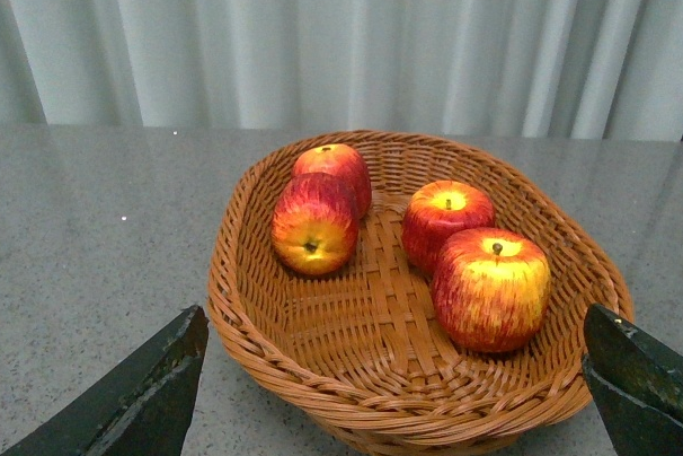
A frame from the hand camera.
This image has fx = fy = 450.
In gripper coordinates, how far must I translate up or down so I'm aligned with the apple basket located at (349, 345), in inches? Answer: 5.5 inches down
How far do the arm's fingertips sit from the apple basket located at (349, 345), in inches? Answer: 7.4 inches
